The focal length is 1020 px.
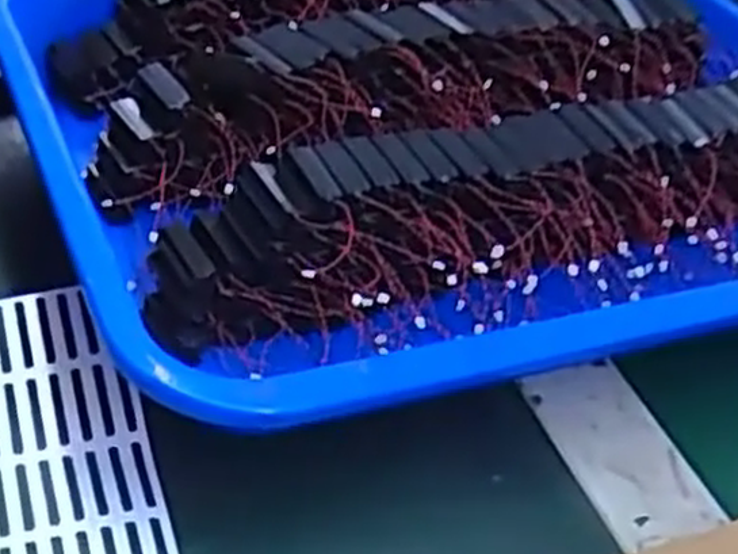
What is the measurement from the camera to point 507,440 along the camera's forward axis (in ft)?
1.113

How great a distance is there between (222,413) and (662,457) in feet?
0.520

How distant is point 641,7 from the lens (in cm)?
47.3

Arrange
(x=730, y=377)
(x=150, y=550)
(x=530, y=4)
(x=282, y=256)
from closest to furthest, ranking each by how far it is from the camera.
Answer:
(x=150, y=550) → (x=282, y=256) → (x=730, y=377) → (x=530, y=4)

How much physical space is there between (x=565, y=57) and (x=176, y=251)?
0.199 metres

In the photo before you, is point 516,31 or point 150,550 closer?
point 150,550

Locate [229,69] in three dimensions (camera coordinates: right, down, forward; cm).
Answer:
(-5.2, -7.7, 37.3)

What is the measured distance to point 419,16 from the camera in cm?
42.1

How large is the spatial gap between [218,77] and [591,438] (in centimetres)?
18.3

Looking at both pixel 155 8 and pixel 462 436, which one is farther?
pixel 155 8

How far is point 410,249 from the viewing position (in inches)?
13.37

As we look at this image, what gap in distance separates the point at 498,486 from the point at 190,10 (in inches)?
9.08

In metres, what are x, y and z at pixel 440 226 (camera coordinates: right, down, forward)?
(0.023, -0.016, 0.335)

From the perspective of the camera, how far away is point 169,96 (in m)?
0.366

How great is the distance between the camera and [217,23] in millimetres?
418

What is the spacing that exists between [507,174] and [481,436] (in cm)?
8.7

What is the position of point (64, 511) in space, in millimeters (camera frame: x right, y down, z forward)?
(-87, 67, 287)

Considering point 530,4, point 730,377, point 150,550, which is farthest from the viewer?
point 530,4

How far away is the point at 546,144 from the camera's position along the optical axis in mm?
365

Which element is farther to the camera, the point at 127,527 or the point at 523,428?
the point at 523,428

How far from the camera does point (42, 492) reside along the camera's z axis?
0.292 m

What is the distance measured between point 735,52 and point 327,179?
0.828ft

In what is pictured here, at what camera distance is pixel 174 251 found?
0.329m
